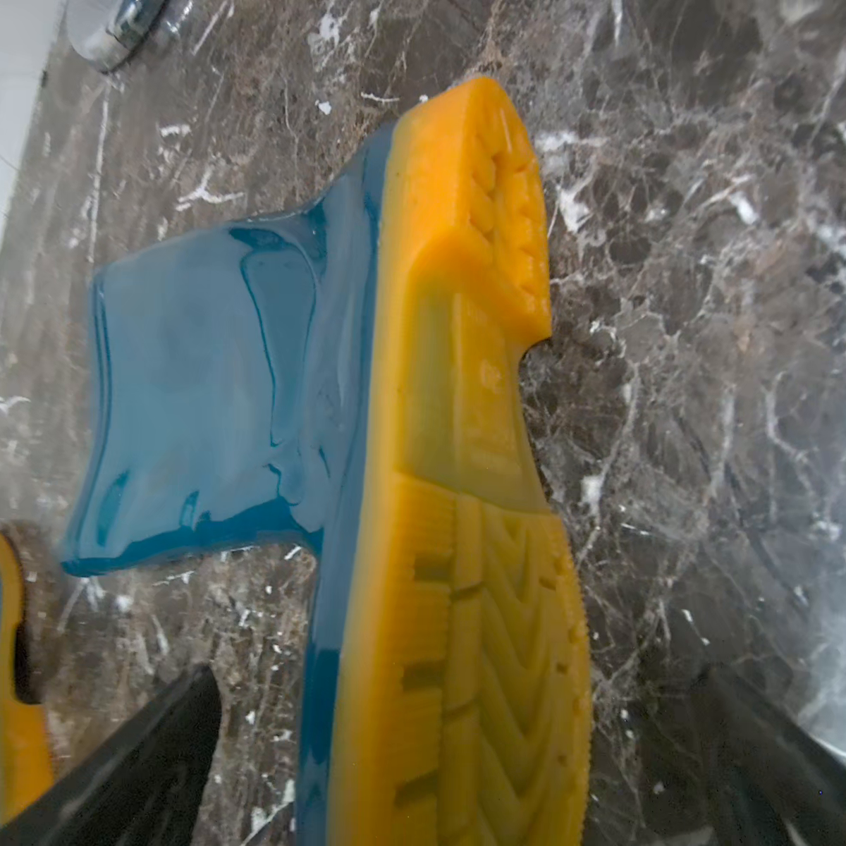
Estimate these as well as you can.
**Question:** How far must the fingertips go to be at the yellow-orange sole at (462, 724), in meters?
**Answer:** The yellow-orange sole at (462, 724) lies roughly 0.006 meters from the fingertips.

